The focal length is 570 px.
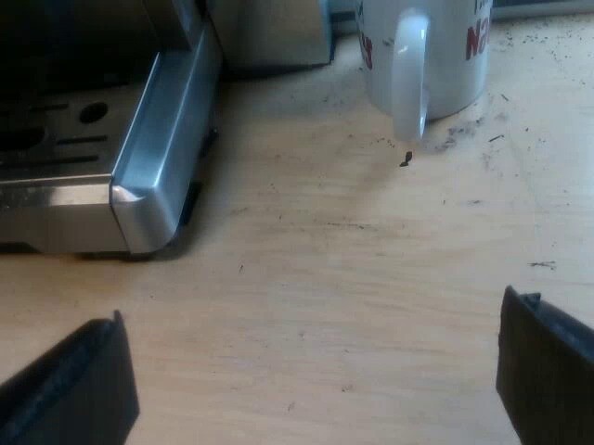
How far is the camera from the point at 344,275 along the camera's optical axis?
0.318 m

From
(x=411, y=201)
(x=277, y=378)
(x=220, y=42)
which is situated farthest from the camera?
(x=220, y=42)

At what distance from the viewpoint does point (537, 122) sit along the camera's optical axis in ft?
1.169

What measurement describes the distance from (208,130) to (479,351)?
0.771ft

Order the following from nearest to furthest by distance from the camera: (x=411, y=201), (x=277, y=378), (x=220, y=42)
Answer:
(x=277, y=378) → (x=411, y=201) → (x=220, y=42)

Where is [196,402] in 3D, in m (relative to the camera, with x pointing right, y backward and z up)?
(-0.055, -0.290, -0.087)

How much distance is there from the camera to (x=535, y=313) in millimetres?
90

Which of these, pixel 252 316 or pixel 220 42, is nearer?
pixel 252 316

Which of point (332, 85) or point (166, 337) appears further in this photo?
point (332, 85)

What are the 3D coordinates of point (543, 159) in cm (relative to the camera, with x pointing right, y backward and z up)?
(14.1, -33.8, 4.3)

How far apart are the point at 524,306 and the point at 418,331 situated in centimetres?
20.1

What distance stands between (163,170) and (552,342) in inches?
10.69

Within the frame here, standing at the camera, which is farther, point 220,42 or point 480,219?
point 220,42

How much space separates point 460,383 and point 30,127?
29.2 centimetres

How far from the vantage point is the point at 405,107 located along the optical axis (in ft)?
1.034

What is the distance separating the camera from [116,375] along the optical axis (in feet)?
0.320

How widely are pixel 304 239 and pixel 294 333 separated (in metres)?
0.061

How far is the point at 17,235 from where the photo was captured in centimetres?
33.7

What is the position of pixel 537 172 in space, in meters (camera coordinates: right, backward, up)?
(0.136, -0.333, 0.035)

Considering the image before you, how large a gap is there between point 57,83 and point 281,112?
15.1 cm

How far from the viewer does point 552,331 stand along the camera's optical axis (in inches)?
3.35

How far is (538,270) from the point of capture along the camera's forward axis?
0.297 meters

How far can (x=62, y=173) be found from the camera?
32.2 cm
